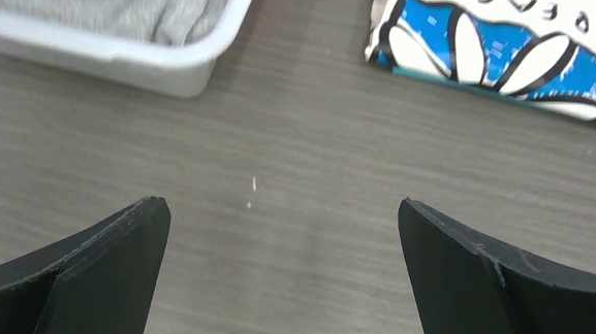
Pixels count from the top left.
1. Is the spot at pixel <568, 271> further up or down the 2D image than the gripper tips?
down
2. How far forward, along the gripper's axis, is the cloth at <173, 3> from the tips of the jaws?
17.3 cm
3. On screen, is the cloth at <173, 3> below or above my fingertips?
above
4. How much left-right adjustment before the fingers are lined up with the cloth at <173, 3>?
left by 7.5 cm
